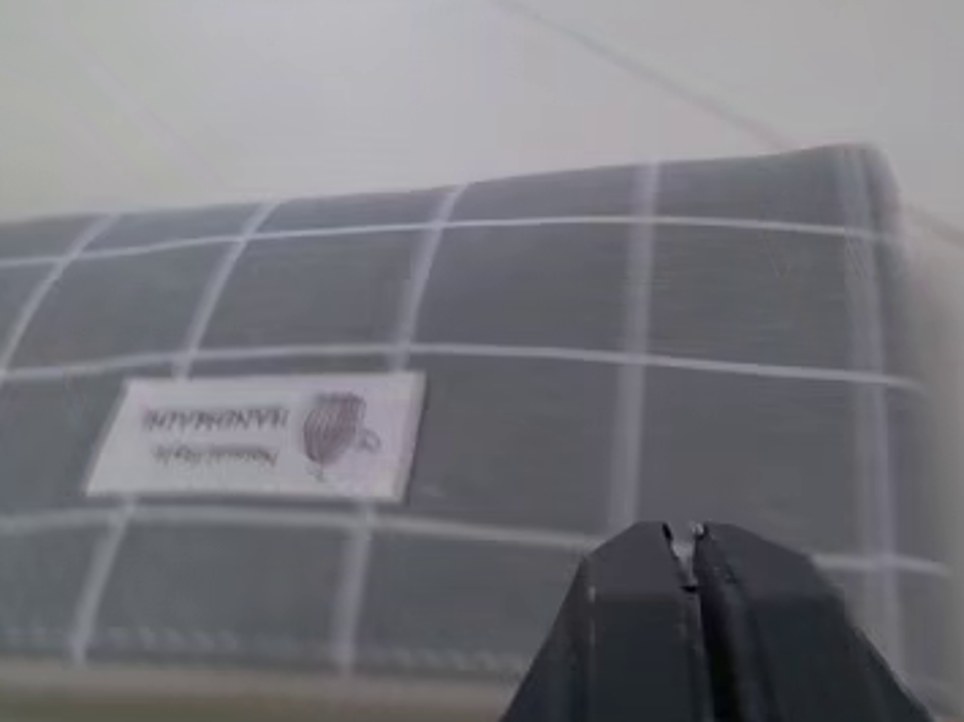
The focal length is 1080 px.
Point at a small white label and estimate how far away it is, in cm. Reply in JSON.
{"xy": [256, 435], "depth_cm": 17.6}
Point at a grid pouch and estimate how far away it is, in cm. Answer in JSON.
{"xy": [392, 441], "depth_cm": 17.4}
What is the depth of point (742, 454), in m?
0.170
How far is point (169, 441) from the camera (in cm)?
17.8
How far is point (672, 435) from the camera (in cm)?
17.3
